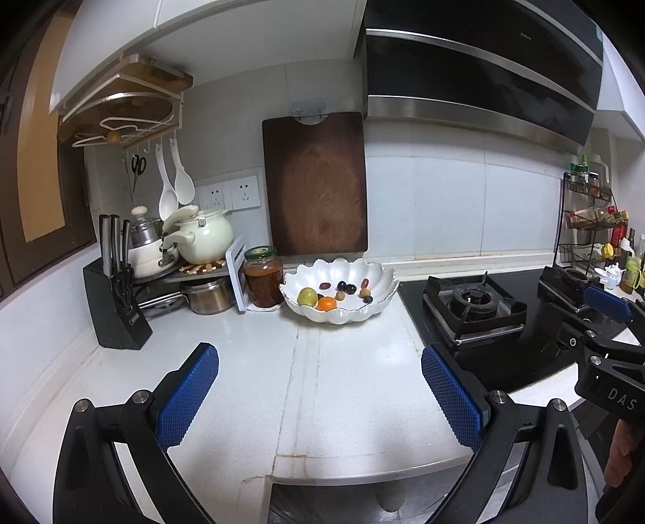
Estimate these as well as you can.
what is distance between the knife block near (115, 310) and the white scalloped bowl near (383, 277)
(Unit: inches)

26.6 in

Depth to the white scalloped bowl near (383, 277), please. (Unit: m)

0.634 m

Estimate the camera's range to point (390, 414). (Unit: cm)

31.3 cm

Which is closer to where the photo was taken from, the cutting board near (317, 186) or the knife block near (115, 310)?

the knife block

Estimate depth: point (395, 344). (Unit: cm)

46.0 cm

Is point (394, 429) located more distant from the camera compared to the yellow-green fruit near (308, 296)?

no

